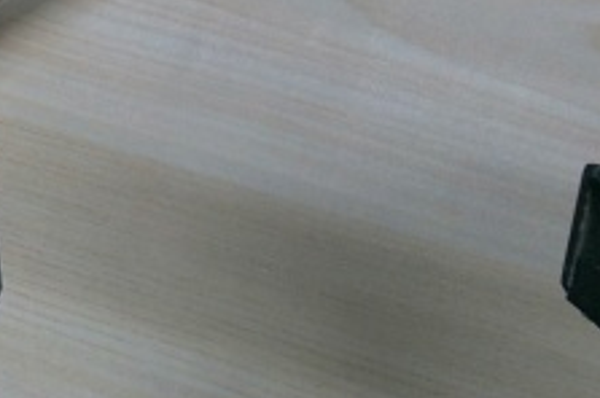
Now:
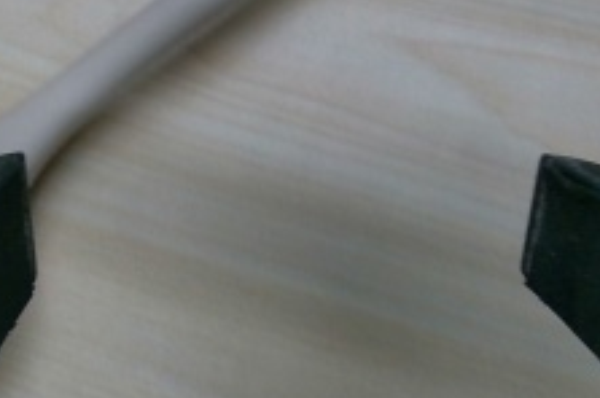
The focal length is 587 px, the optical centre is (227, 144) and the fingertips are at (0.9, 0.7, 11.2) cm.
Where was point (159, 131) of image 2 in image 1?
[56, 30]
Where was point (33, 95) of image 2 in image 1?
out of view
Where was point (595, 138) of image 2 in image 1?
[446, 29]
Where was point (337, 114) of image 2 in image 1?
[217, 11]
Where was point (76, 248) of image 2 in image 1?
out of view
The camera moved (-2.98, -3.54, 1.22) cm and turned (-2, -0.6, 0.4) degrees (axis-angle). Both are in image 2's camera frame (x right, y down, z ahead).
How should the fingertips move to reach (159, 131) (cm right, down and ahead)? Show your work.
Match in image 1: (56, 30)
Lens distortion: small
With the camera's turn undone = (56, 30) rotated by (2, 0.6, -0.4) degrees = (61, 10)
Parallax in y = 10 - 131 = -121 px
Pixels from centre = 10 - 144 = -134 px
Depth = (focal length * move down - pixels from centre * move ahead) / parallax = (587 * (-3.54) - (-134) * 1.22) / (-121) = (-2077.98 - (-163.48)) / (-121) = -1914.5 / (-121) = 15.8 cm
Right of the camera = (x - centre x) * depth / focal length = (159 - 227) * 15.8 / 587 = -1.8 cm
Down from the camera = (y - centre y) * depth / focal length = (131 - 144) * 15.8 / 587 = -0.3 cm
Offset = (right, down, depth) - fingertips = (-1.8, -0.3, 15.8) - (0.9, 0.7, 11.2) = (-2.7, -1.0, 4.6) cm
Between the fingers? no
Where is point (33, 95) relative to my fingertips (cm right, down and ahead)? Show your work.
Match in image 1: out of view, so can't triangulate
Depth ≈ 16.3 cm
Right of the camera = (x - centre x) * depth / focal length = (33 - 227) * 16.3 / 587 = -5.4 cm
Down from the camera = (y - centre y) * depth / focal length = (95 - 144) * 16.3 / 587 = -1.4 cm
Offset = (right, down, depth) - fingertips = (-5.4, -1.4, 16.3) - (0.9, 0.7, 11.2) = (-6.3, -2.1, 5.1) cm
Between the fingers? no
